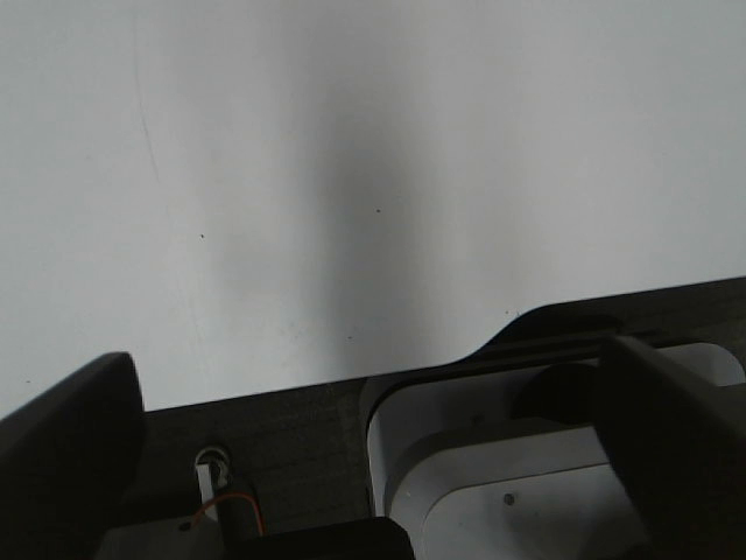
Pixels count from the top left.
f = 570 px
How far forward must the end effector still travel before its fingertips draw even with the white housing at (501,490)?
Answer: Approx. 29.5 cm.
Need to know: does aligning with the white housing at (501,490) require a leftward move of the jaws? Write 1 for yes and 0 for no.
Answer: 0
